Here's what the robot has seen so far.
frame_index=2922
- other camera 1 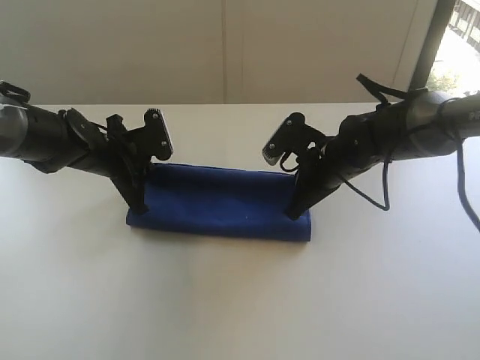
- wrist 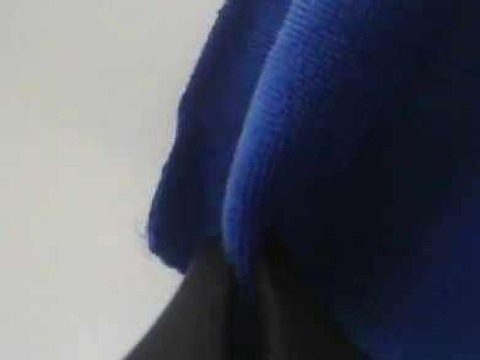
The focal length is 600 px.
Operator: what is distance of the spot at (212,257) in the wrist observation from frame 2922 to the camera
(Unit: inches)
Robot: 4.2
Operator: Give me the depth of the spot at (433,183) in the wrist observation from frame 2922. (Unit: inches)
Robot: 5.0
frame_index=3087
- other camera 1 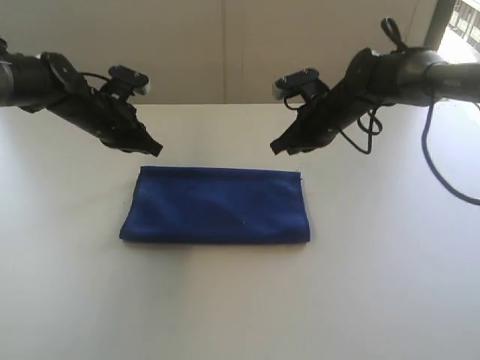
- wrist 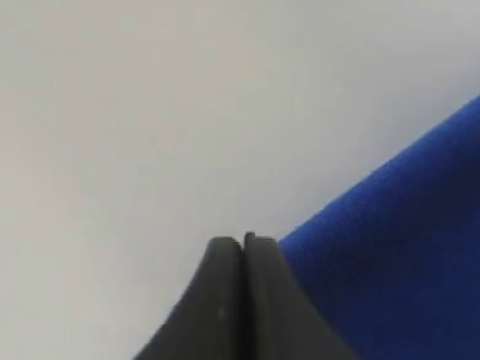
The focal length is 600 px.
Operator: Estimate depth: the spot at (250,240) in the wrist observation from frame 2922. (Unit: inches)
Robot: 4.4
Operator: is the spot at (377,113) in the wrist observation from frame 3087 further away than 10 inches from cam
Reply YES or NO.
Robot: NO.
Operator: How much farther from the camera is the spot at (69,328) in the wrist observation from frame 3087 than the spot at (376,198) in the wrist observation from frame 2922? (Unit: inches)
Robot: 2.7
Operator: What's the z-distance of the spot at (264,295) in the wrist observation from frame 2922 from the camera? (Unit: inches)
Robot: 3.7
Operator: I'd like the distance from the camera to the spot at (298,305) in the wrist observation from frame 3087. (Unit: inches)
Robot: 3.6
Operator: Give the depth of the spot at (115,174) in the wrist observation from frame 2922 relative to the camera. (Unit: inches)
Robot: 7.9
